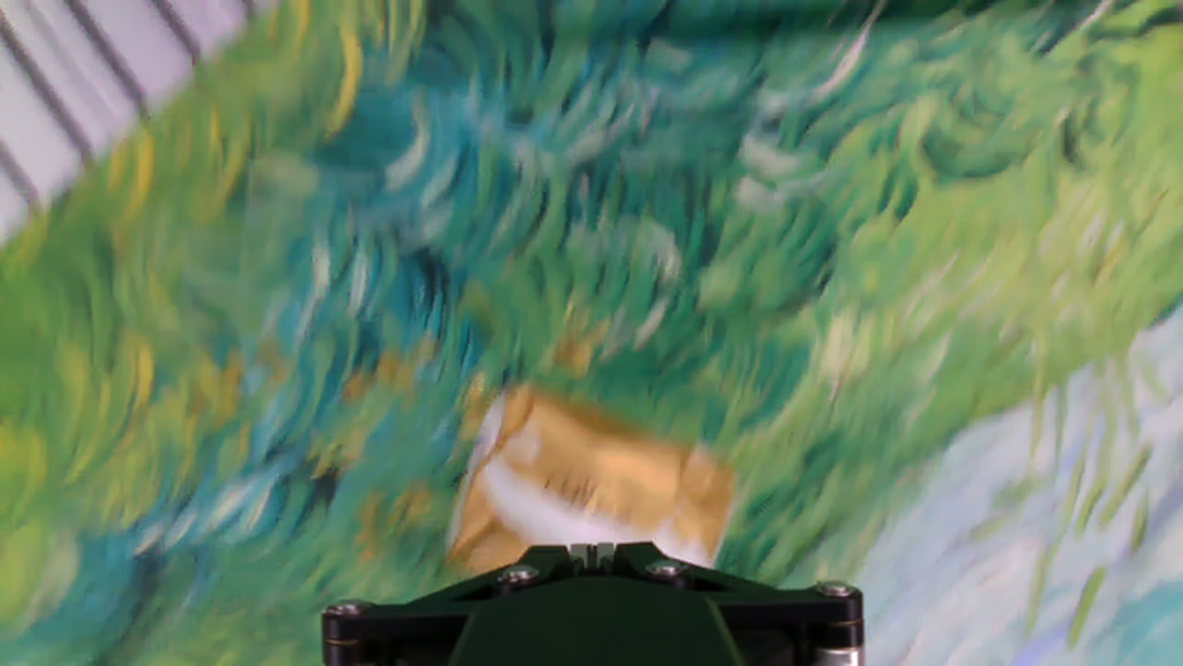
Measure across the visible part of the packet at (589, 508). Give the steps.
Real size: about 13.2 cm
Edges: (468, 468), (717, 551)
Size in the image = sqrt((717 - 468)^2 + (551 - 468)^2) = 262 px
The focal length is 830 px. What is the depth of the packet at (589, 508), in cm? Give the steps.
Distance = focal length * real size / size in the image = 830 * 13.2 / 262 = 41.8 cm
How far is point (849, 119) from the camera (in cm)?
47.2
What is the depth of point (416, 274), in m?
0.466
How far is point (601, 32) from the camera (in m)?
0.463
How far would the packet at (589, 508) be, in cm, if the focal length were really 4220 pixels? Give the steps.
Distance = focal length * real size / size in the image = 4220 * 13.2 / 262 = 212.6 cm
